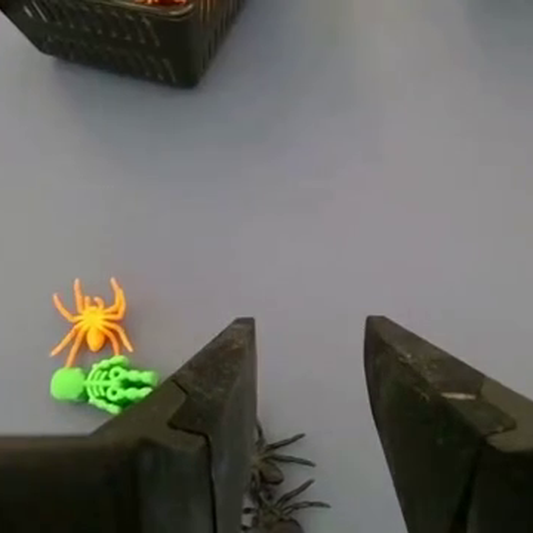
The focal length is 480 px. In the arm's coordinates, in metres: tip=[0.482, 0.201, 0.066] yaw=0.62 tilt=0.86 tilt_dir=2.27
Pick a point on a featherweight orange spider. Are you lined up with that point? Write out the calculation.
Featherweight orange spider: at (95, 320)
Where the gripper would land if lowered vertically: (309, 405)
Offset right in the picture: about -0.076 m
Offset up in the picture: about 0.028 m
Picture right, in the arm's axes = (cos(yaw), sin(yaw)) = (cos(0.62), sin(0.62)) = (0.814, 0.581)
Picture up, in the arm's axes = (-sin(yaw), cos(yaw)) = (-0.581, 0.814)
Move = offset right * picture right + offset up * picture up = -0.076 * (0.814, 0.581) + 0.028 * (-0.581, 0.814) = (-0.078, -0.021) m
New position = tip + move = (0.482, 0.201) + (-0.078, -0.021) = (0.404, 0.180) m
Length of the move = sqrt((-0.078)^2 + (-0.021)^2) = 0.081 m
Lined up (within 0.02 m)? 0.081 >= 0.02, so no
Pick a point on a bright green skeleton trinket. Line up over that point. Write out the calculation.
Bright green skeleton trinket: at (114, 385)
Where the gripper would land if lowered vertically: (309, 405)
Offset right in the picture: about -0.064 m
Offset up in the picture: about 0.004 m
Picture right, in the arm's axes = (cos(yaw), sin(yaw)) = (cos(0.62), sin(0.62)) = (0.814, 0.581)
Picture up, in the arm's axes = (-sin(yaw), cos(yaw)) = (-0.581, 0.814)
Move = offset right * picture right + offset up * picture up = -0.064 * (0.814, 0.581) + 0.004 * (-0.581, 0.814) = (-0.054, -0.034) m
New position = tip + move = (0.482, 0.201) + (-0.054, -0.034) = (0.428, 0.167) m
Length of the move = sqrt((-0.054)^2 + (-0.034)^2) = 0.064 m
Lined up already (within 0.02 m)? 0.064 >= 0.02, so no
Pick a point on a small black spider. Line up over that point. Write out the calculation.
Small black spider: at (267, 458)
Where the gripper would land if lowered vertically: (309, 405)
Offset right in the picture: about -0.014 m
Offset up in the picture: about -0.017 m
Picture right, in the arm's axes = (cos(yaw), sin(yaw)) = (cos(0.62), sin(0.62)) = (0.814, 0.581)
Picture up, in the arm's axes = (-sin(yaw), cos(yaw)) = (-0.581, 0.814)
Move = offset right * picture right + offset up * picture up = -0.014 * (0.814, 0.581) + (-0.017) * (-0.581, 0.814) = (-0.002, -0.022) m
New position = tip + move = (0.482, 0.201) + (-0.002, -0.022) = (0.480, 0.179) m
Length of the move = sqrt((-0.002)^2 + (-0.022)^2) = 0.022 m
Lined up already (within 0.02 m)? 0.022 >= 0.02, so no
